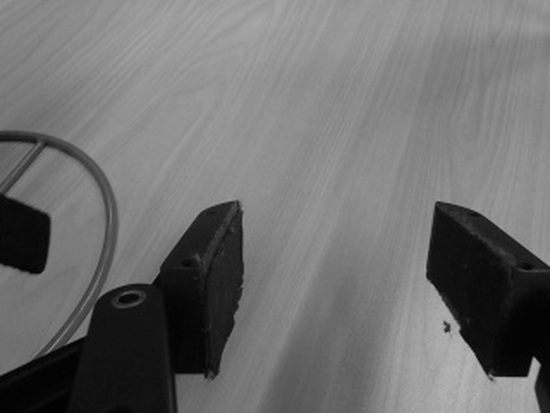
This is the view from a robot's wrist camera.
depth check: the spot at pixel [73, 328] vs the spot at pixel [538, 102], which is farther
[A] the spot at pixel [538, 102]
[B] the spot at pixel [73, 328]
[A] the spot at pixel [538, 102]
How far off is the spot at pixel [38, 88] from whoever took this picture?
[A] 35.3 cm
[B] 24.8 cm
[B] 24.8 cm
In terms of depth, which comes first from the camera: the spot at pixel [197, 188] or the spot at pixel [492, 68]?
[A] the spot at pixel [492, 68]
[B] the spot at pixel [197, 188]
[B] the spot at pixel [197, 188]
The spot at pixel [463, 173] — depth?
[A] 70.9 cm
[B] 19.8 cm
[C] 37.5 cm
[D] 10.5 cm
[B] 19.8 cm
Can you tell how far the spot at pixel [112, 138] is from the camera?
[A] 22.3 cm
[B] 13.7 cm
[A] 22.3 cm
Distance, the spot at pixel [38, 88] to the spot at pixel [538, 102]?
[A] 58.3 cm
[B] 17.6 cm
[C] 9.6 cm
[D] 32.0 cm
[D] 32.0 cm
